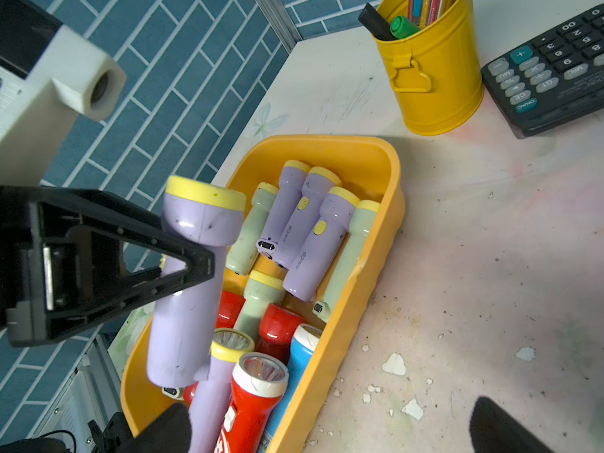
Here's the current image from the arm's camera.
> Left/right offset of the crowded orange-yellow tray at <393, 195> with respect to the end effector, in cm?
right: 6.0 centimeters
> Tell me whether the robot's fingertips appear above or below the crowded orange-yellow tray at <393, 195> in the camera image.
below
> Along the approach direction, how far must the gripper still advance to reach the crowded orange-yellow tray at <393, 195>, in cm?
roughly 17.9 centimeters
